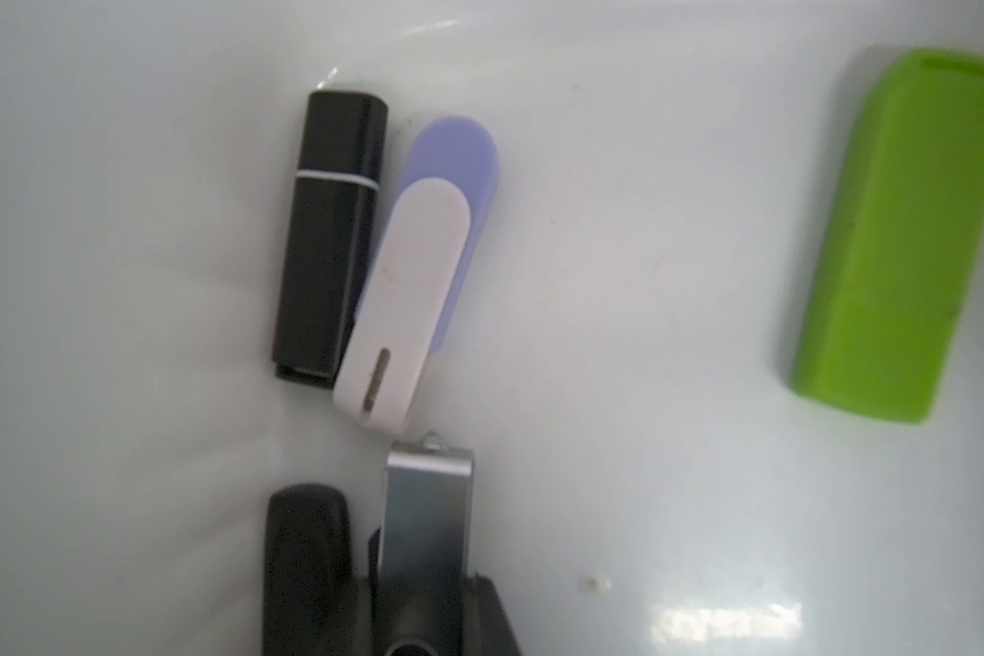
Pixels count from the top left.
Q1. What is the two-direction offset between the gripper axis and the silver swivel flash drive @ column 427, row 505, in centimetres? Count right and down as positive.
A1. 0.1, -1.8

